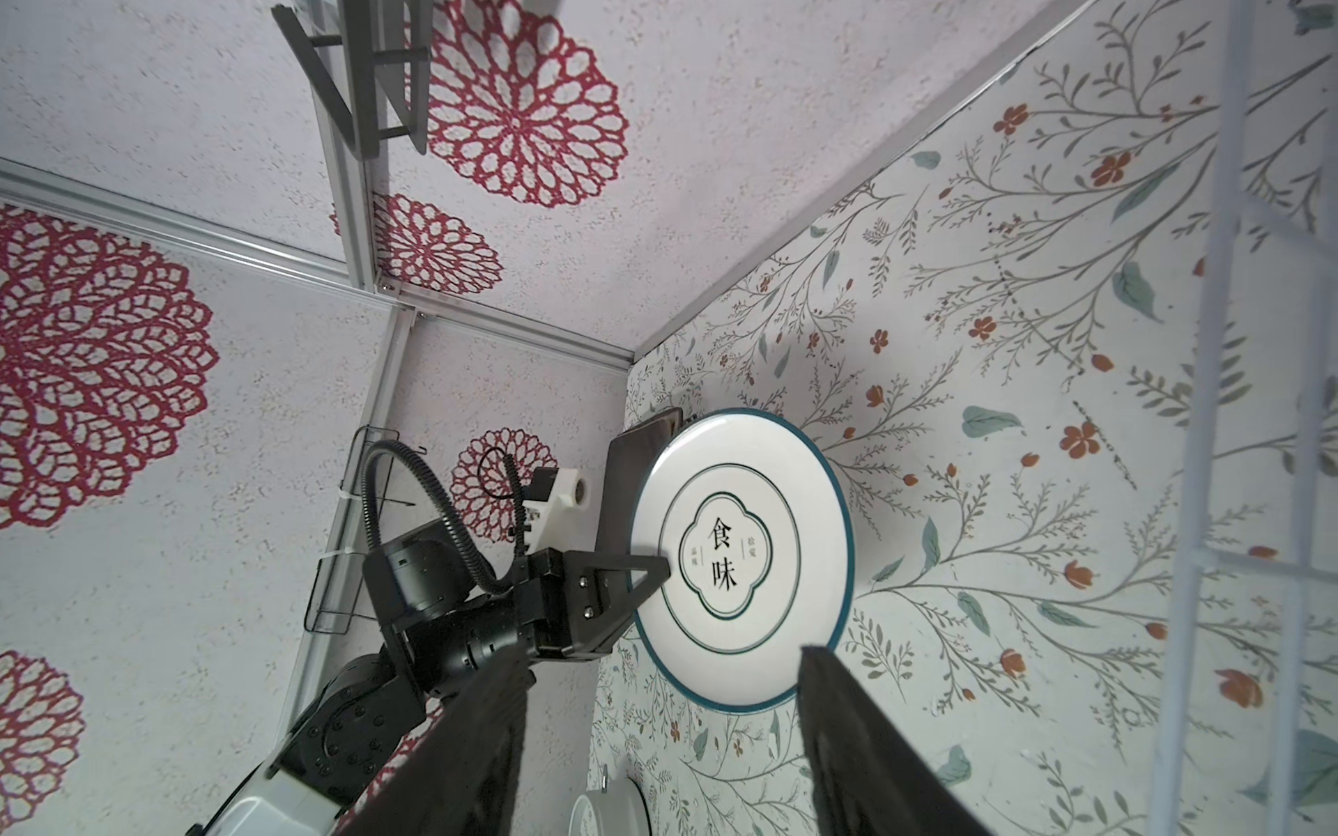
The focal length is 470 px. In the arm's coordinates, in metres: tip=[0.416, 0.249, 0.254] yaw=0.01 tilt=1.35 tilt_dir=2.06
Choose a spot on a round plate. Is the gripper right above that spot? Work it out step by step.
Round plate: pixel (741, 506)
Spot straight below the gripper: (1194, 697)
Error right in the picture ≈ -0.153 m
Error up in the picture ≈ 0.112 m
Picture right, in the arm's axes = (cos(yaw), sin(yaw)) = (cos(0.01), sin(0.01)) = (1.000, 0.010)
Picture up, in the arm's axes = (-sin(yaw), cos(yaw)) = (-0.010, 1.000)
Move = error right · picture right + error up · picture up = -0.153 · (1.000, 0.010) + 0.112 · (-0.010, 1.000) = (-0.154, 0.110) m
Target = tip + move = (0.416, 0.249) + (-0.154, 0.110) = (0.262, 0.359) m
Distance to move = √((-0.154)² + 0.110²) = 0.189 m
Lined up (within 0.02 m)? 0.189 ≥ 0.02, so no
